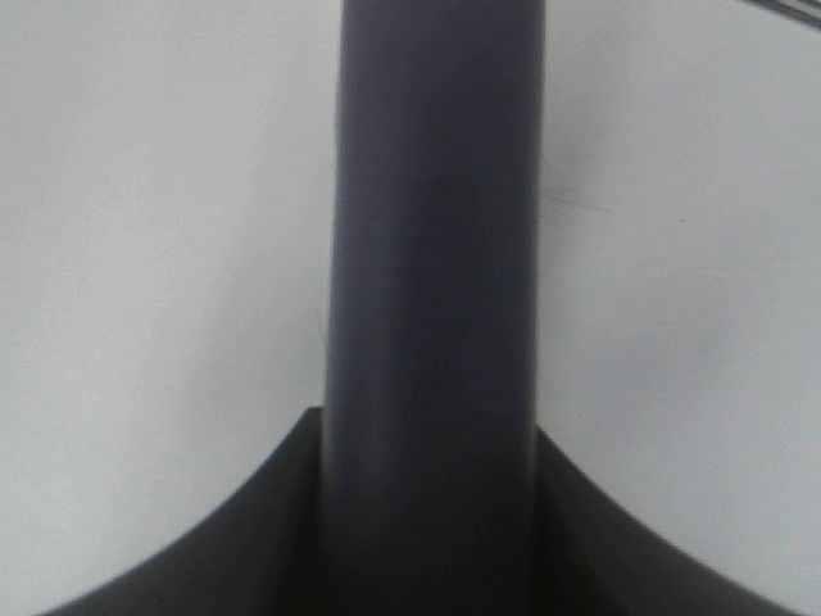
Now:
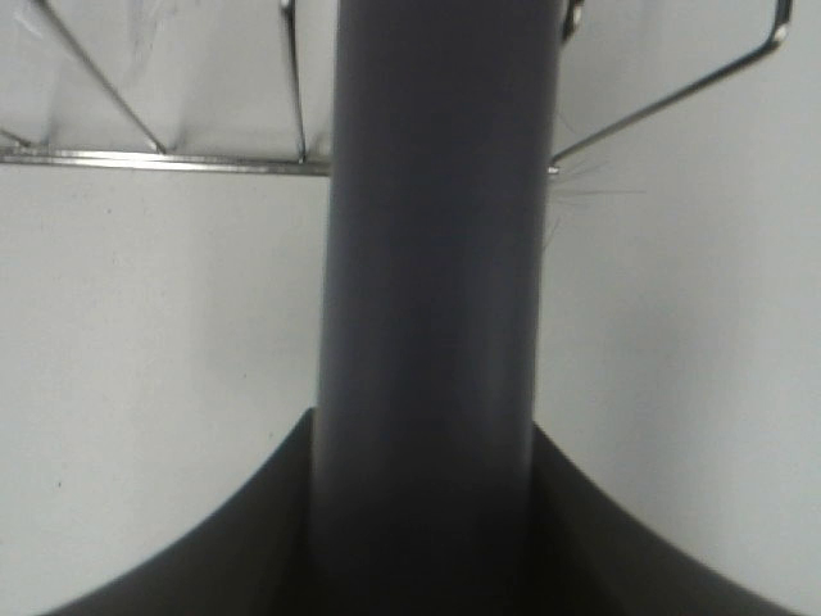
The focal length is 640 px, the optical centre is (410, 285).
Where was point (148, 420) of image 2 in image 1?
[612, 187]
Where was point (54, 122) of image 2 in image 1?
out of view
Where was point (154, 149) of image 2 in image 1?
out of view
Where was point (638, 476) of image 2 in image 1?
out of view
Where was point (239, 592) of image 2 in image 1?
on the gripper
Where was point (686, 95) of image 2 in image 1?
out of view
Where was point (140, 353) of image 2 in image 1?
[625, 128]
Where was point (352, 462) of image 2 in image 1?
on the gripper
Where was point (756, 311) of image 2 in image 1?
out of view
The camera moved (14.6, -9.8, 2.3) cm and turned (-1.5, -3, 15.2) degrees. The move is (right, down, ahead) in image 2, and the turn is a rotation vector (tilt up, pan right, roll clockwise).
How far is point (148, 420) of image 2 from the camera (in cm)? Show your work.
In image 1: (612, 187)
Lens distortion: small
Without the rotation = (612, 187) rotated by (1.5, 3, -15.2) degrees = (614, 113)
Disparity in x = 614 - 148 = 466 px
Pixels from centre = 614 - 410 = 204 px
Depth = (focal length × move right - pixels from centre × move ahead) / disparity = (640 × 14.6 - 204 × 2.3) / 466 = (9344 - 469.2) / 466 = 8874.8 / 466 = 19.0 cm
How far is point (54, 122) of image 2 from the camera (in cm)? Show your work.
In image 1: out of view, so can't triangulate
Estimated depth ≈ 18.2 cm
